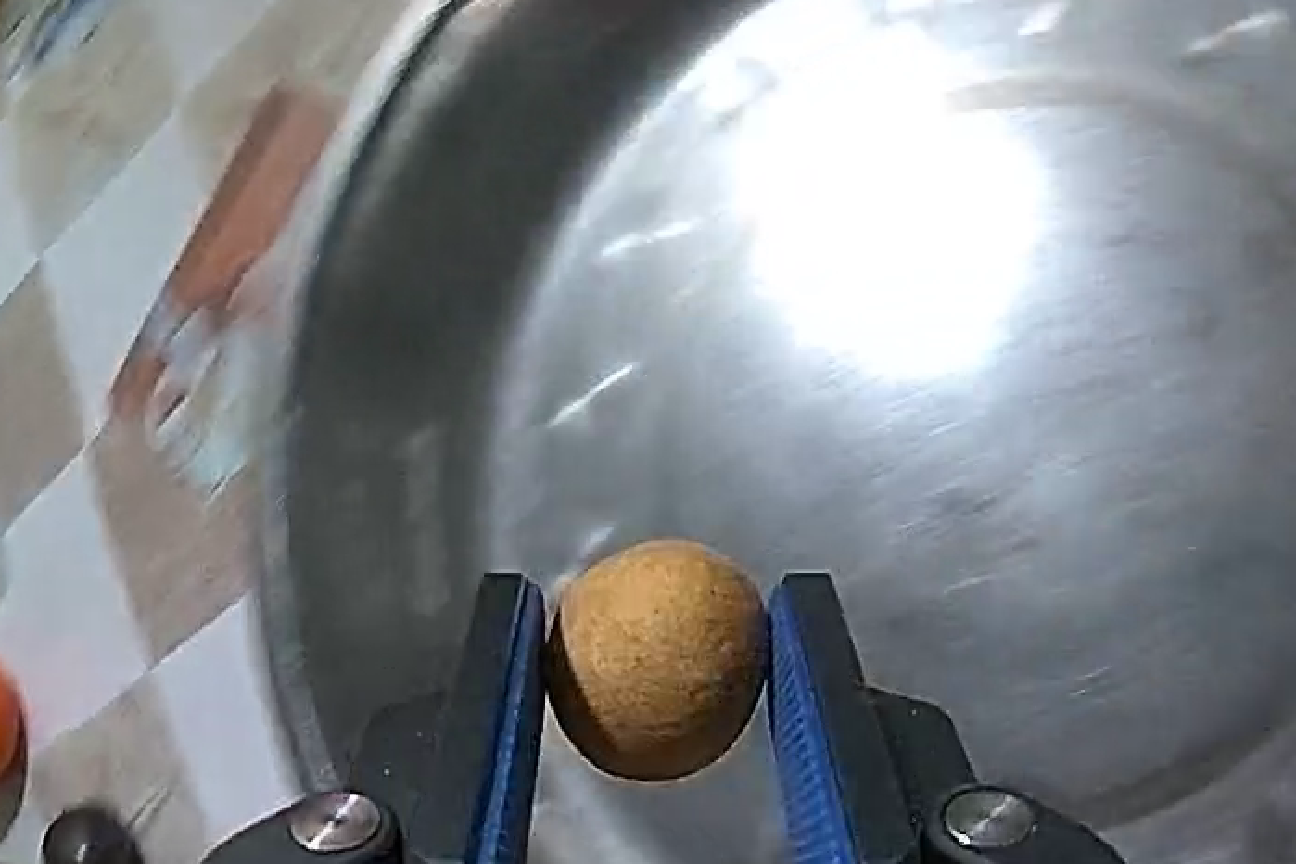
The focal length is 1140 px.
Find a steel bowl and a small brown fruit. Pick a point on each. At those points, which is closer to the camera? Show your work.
Steel bowl: pixel (1115, 167), depth ~ 16.1 cm
Small brown fruit: pixel (662, 635), depth ~ 11.1 cm
Compare the depths: 11.1 < 16.1
Closer to the camera: small brown fruit
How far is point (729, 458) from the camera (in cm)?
18.0
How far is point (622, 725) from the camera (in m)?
0.109
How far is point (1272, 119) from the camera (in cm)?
14.9
